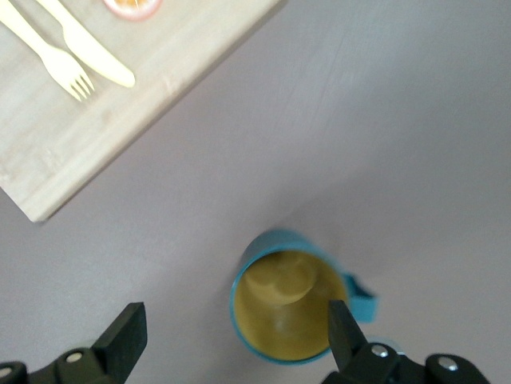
Query: Is the fingertip distance to the cup near x=286, y=283 shorter than 20 centimetres? Return JSON.
Result: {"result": true}
Query: How much farther forward along the gripper's pointing direction is the bamboo cutting board near x=57, y=139 than the fingertips? (in centimeters) Return JSON.
Result: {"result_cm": 13.2}
Query: which direction should the robot hand go, and how much, to face the bamboo cutting board near x=57, y=139 straight on
(in centimeters) Return JSON. Use signs: + is left and up.
Result: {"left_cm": 17.2, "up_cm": 9.5}
